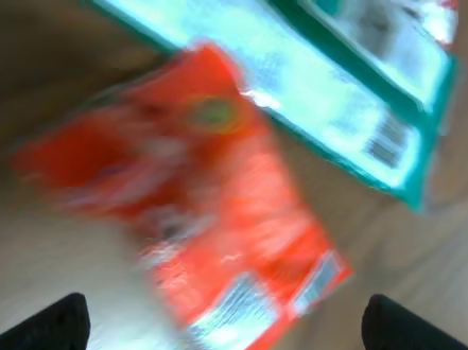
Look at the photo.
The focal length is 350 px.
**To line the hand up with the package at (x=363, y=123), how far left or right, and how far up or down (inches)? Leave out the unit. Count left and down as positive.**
(-3.6, -0.5)

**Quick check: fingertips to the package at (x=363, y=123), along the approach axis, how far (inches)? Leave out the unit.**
6.0

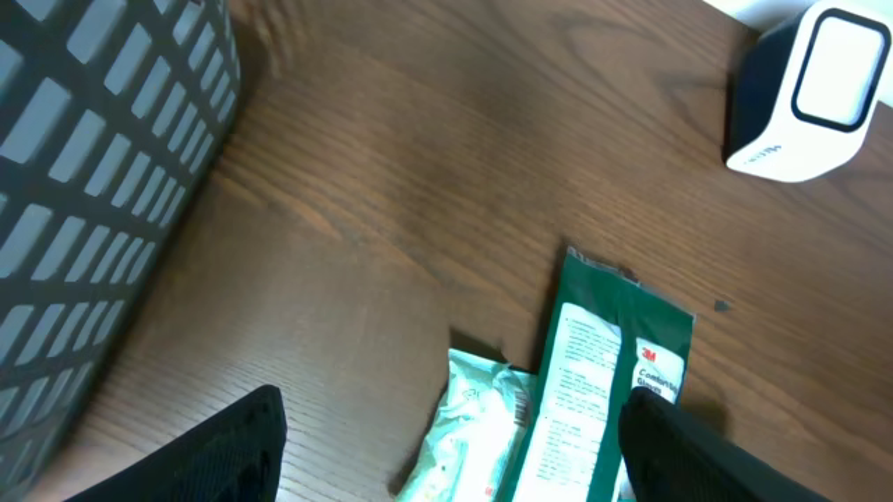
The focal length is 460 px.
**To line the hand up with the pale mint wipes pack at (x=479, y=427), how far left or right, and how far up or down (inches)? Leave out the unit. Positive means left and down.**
(-0.8, +6.4)

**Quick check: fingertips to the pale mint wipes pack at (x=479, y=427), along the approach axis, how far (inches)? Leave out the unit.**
5.7

